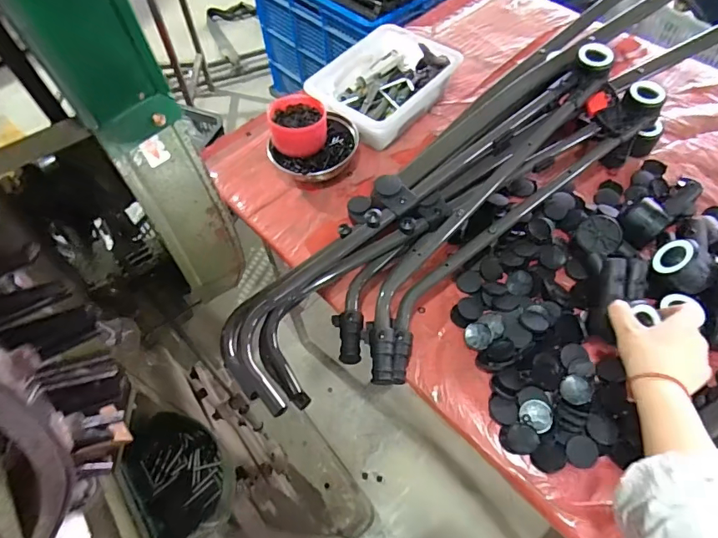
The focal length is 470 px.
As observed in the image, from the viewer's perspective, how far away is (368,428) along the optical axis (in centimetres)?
134.3

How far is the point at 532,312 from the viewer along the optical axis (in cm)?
60.3

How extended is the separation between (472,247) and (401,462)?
897 mm

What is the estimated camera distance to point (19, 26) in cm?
32.6

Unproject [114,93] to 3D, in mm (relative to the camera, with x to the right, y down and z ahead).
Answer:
(-218, -156, 416)

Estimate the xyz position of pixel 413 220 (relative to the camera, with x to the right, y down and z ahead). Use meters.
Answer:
(0.073, -0.065, 0.619)

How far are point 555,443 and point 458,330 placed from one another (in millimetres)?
171

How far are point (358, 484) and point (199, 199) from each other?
1049 millimetres

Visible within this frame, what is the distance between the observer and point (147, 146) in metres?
0.444

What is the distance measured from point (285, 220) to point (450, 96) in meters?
0.413

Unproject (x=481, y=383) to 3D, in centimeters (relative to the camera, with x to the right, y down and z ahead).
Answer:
(14.9, 14.0, 56.6)

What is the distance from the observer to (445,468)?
130.7 cm

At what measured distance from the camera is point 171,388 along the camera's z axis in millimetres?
811

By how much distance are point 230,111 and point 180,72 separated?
45.3 cm

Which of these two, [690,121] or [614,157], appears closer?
[614,157]

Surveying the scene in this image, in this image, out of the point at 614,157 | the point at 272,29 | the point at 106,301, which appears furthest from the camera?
the point at 272,29

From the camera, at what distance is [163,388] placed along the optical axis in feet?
2.571

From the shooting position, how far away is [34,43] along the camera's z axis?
1.127 ft

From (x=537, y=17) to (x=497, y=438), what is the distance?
35.33 inches

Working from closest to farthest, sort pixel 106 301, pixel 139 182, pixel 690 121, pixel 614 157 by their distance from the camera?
pixel 139 182, pixel 106 301, pixel 614 157, pixel 690 121

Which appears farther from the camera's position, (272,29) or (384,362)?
(272,29)

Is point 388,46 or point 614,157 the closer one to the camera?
point 614,157

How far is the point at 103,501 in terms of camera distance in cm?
46.1
